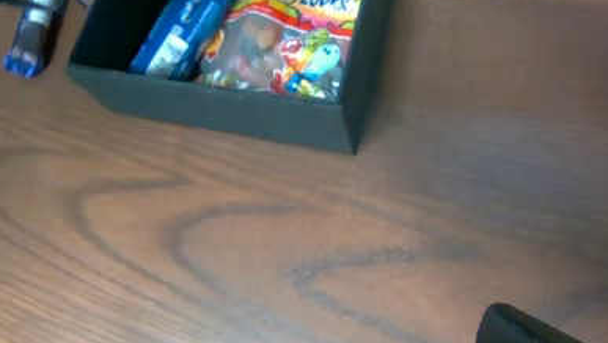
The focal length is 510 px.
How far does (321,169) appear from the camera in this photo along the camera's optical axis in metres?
0.362

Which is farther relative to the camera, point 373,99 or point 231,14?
point 231,14

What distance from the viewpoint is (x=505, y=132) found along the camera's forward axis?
0.349 m

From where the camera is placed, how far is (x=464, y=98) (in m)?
0.361

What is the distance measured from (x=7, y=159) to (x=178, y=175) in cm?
16.8

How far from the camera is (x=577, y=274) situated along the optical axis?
0.315 meters

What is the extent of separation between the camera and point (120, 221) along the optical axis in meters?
0.375

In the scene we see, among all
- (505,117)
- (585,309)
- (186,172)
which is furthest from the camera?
(186,172)

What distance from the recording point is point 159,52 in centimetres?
37.9

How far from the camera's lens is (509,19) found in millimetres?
375

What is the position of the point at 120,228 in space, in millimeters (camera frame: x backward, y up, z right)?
(-372, -44, -140)

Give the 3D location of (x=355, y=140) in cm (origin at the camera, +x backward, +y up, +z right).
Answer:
(-35.2, 2.1, 3.3)

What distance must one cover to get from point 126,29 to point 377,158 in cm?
22.2

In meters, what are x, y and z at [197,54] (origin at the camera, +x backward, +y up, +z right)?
(-0.389, 0.092, -0.084)

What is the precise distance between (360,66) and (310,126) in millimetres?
49

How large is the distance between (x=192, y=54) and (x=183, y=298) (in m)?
0.182

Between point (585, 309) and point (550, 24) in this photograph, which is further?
point (550, 24)

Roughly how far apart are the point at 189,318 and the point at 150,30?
0.240 meters

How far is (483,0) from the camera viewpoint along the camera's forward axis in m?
0.383

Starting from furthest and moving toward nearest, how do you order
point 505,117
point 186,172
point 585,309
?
point 186,172, point 505,117, point 585,309

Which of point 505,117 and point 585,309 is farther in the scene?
point 505,117

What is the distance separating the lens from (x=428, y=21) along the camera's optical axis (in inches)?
15.18

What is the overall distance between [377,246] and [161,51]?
213 mm
